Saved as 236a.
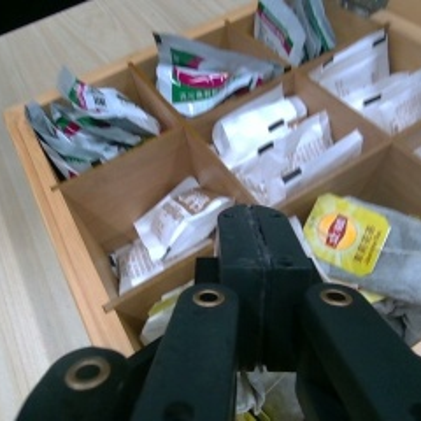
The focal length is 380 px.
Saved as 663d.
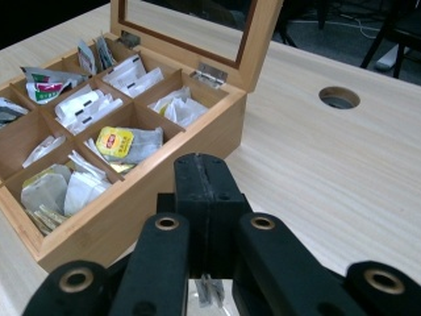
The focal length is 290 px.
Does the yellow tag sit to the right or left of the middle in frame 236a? right
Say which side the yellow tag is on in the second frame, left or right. left
